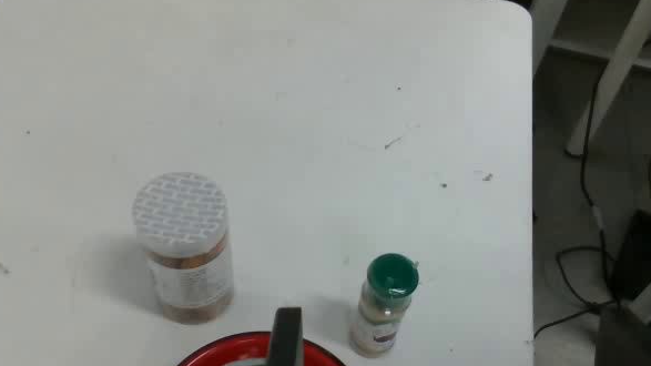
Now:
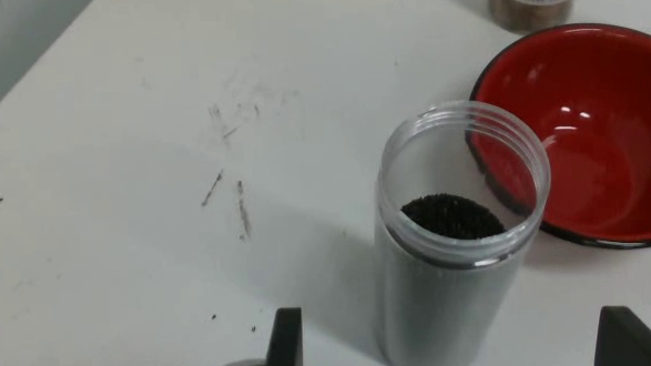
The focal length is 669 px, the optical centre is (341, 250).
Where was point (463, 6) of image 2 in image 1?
[135, 306]
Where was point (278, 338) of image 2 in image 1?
on the gripper
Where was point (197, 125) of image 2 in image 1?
out of view
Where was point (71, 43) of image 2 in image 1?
out of view
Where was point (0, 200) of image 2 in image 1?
out of view
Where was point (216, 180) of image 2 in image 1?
out of view
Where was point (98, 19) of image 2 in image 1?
out of view
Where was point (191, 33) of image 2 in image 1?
out of view
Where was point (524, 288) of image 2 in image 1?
out of view
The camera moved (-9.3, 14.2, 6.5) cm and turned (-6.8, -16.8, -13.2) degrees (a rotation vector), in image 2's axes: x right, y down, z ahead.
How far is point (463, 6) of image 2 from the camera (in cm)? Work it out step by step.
Same point in image 1: (135, 306)
Lens distortion: small
With the camera's turn undone = (135, 306) rotated by (6.8, 16.8, 13.2) degrees = (338, 202)
Disparity in y = 202 − 6 = 196 px
Pixels from centre = 202 − 250 = -48 px
Depth = (focal length × move down − pixels from centre × move ahead) ÷ disparity = (669 × 14.2 − (-48) × 6.5) ÷ 196 = (9499.8 − (-312)) ÷ 196 = 9811.8 ÷ 196 = 50.1 cm
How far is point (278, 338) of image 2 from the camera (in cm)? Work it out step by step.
Same point in image 1: it moves with the camera, so can't triangulate
Depth by eye ≈ 16.4 cm
